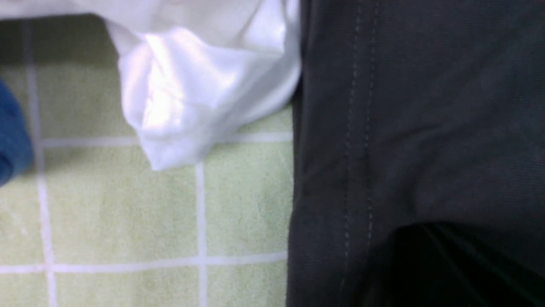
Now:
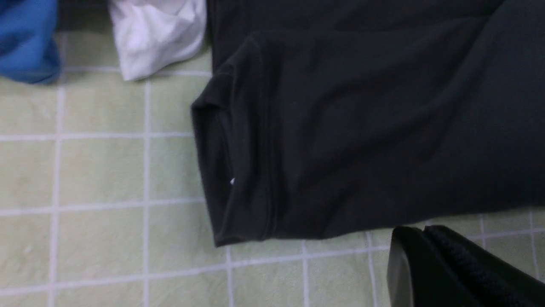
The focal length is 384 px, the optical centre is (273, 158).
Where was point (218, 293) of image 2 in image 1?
out of view
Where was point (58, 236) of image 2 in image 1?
out of view
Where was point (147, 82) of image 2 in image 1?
[197, 161]
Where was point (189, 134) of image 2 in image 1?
[277, 256]
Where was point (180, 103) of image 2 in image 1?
[260, 199]
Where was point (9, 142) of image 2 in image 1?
out of view
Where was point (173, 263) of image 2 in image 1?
out of view
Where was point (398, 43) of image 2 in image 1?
out of view
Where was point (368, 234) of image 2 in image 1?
out of view
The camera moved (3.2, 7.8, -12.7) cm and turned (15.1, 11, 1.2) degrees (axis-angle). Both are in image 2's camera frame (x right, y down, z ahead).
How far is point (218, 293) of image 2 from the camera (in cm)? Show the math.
In image 1: out of view, so can't triangulate
Depth ≈ 22.7 cm
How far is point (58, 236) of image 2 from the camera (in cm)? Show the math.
In image 1: out of view, so can't triangulate
Depth ≈ 20.8 cm
